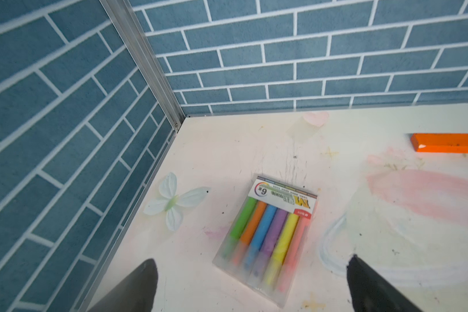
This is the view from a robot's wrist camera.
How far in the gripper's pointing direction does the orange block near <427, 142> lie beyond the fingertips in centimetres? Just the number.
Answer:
21.8
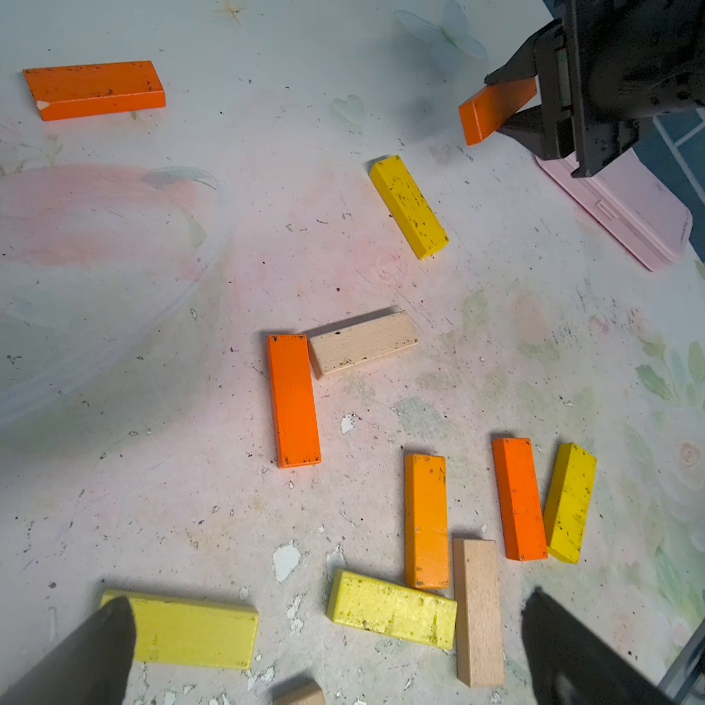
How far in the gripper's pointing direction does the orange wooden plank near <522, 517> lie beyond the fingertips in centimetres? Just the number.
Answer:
16.7
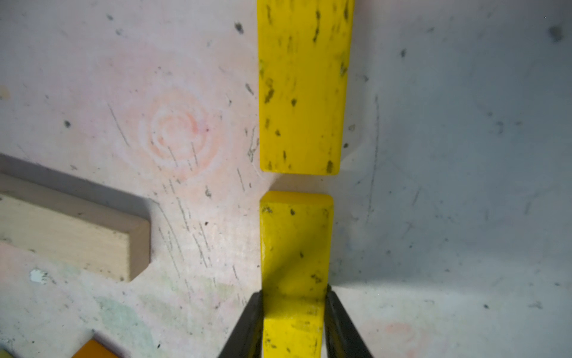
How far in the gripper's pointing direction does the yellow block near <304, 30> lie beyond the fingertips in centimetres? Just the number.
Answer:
1.2
